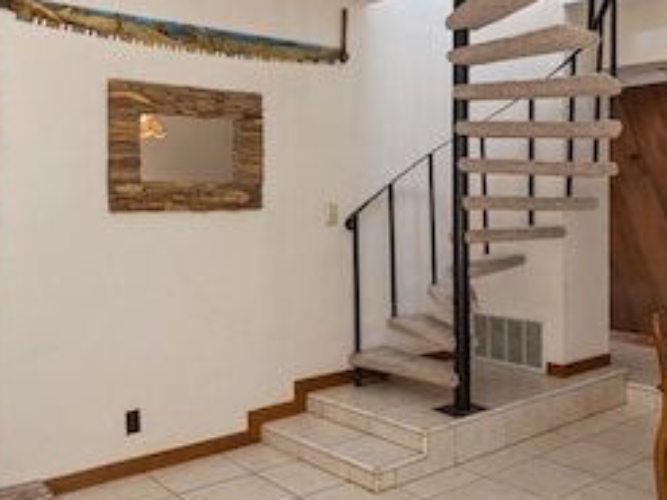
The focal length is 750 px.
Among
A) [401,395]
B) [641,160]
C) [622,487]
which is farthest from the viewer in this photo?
[641,160]

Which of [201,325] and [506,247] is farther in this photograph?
[506,247]

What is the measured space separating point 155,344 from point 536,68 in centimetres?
291

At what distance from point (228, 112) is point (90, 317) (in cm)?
125

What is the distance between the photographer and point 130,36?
3713 millimetres

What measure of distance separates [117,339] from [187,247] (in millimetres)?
569

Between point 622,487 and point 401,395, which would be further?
point 401,395

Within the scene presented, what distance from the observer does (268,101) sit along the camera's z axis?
13.9 feet

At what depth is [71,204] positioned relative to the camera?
3.64 metres

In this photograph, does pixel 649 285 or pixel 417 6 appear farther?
pixel 649 285

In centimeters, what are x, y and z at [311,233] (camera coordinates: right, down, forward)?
(-11, -11, 448)

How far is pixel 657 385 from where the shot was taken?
475 cm

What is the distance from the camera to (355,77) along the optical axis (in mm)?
4605

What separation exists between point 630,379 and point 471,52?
101 inches

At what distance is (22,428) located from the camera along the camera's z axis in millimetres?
3566

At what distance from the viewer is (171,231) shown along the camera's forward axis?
3952 millimetres

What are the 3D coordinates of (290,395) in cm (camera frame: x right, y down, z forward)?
(-23, 83, 447)

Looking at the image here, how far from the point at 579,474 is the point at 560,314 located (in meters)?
1.28

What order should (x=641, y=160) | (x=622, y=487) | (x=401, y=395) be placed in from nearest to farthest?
1. (x=622, y=487)
2. (x=401, y=395)
3. (x=641, y=160)

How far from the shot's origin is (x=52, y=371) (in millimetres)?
3627

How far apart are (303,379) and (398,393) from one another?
0.56 meters

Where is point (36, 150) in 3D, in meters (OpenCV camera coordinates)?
(-1.32, -0.46, 3.52)

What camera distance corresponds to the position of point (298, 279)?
4.45 m
